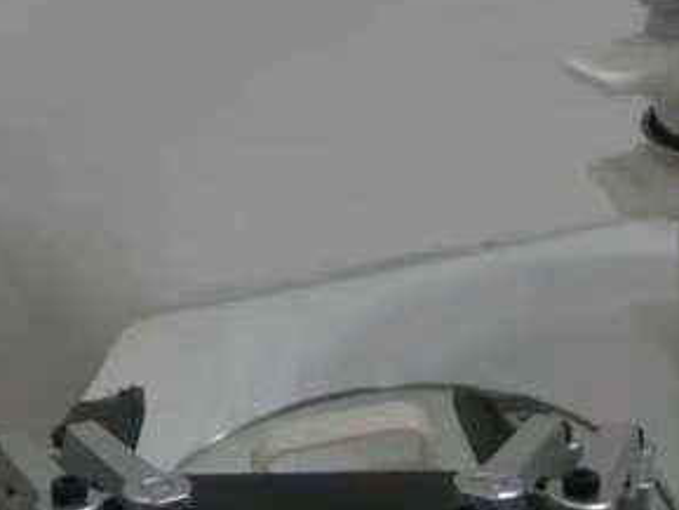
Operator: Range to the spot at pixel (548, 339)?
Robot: Roughly 539 millimetres
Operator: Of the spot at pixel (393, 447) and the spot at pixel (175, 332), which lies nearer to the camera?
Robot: The spot at pixel (393, 447)
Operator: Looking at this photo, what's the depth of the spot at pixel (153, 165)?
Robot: Roughly 693 millimetres
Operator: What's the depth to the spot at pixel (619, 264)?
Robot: Roughly 632 millimetres
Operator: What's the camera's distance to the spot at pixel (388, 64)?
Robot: Roughly 670 millimetres
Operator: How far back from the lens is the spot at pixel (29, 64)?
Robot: Roughly 660 millimetres
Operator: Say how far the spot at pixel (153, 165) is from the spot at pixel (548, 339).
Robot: Roughly 373 millimetres
